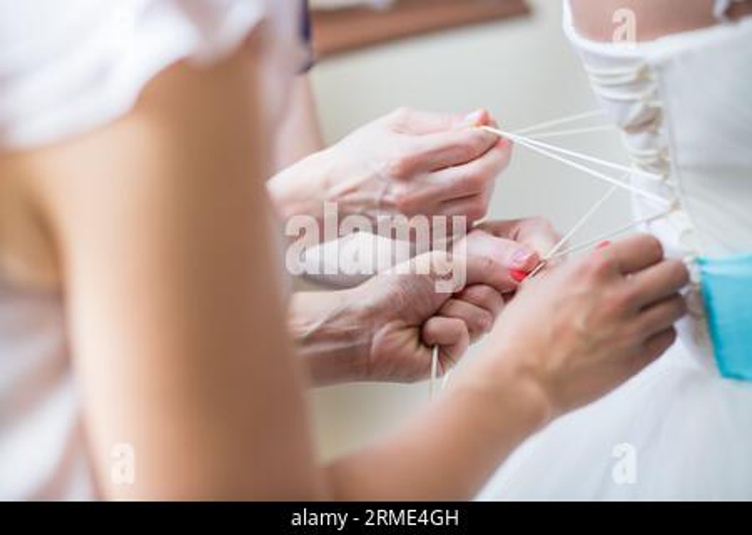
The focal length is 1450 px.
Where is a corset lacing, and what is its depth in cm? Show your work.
Location: (652, 161)
Opposite edges: (619, 67), (709, 341)
Apparent span = √((709 − 619)² + (341 − 67)²) = 288 px
True span ≈ 20.0 cm
Distance = focal length × true span / apparent span = 1450 × 20.0 / 288 = 100.7 cm
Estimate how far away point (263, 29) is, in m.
0.74
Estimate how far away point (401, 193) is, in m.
1.12
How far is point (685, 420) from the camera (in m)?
1.05
